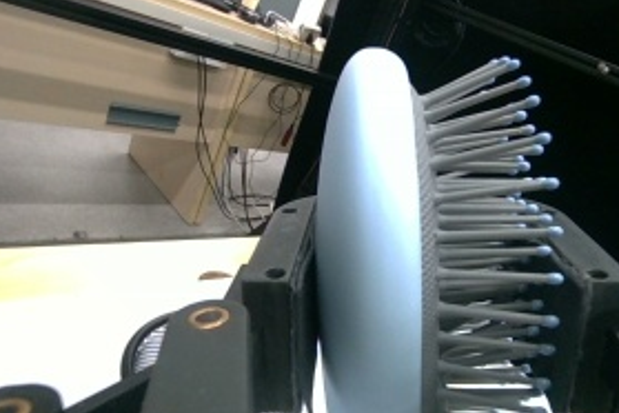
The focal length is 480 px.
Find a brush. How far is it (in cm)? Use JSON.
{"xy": [433, 232], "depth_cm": 8.4}
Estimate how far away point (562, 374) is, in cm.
8.1
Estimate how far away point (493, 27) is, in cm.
129.2
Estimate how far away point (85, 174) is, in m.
1.747
